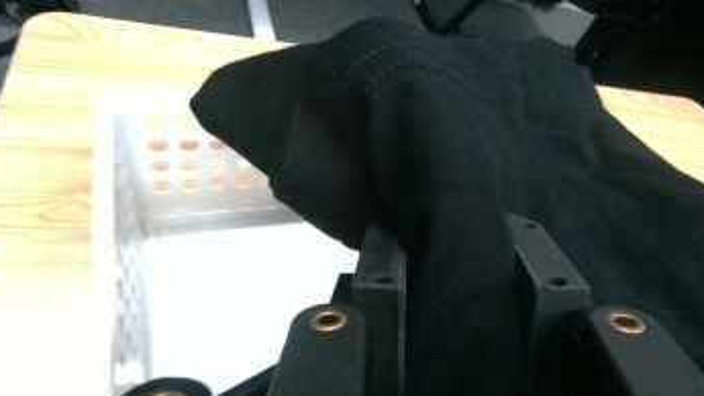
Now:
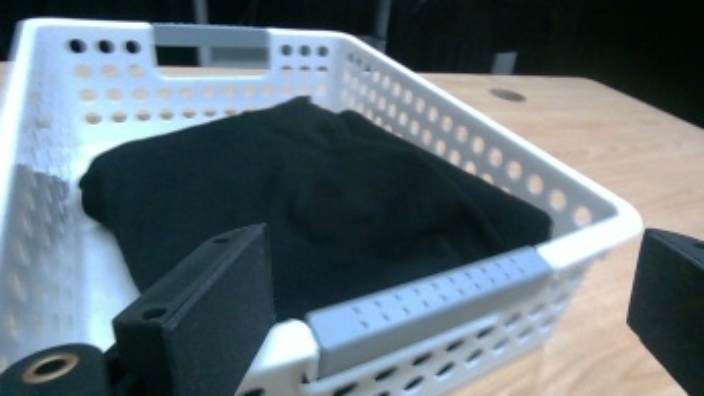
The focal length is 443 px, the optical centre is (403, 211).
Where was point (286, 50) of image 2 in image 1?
hidden
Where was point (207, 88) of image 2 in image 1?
hidden
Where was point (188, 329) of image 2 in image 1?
on the gripper
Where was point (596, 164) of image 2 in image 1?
hidden
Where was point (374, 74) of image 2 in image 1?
hidden
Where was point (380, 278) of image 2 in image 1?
out of view
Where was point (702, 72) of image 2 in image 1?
out of view
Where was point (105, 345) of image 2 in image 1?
out of view
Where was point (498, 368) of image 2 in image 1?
out of view
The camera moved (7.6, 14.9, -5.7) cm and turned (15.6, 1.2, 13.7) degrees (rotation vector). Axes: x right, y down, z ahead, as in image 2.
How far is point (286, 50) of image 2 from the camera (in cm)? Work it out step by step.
Same point in image 1: hidden, so can't triangulate
Estimated depth ≈ 35.3 cm
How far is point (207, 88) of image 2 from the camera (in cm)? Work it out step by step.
Same point in image 1: hidden, so can't triangulate
Estimated depth ≈ 32.6 cm
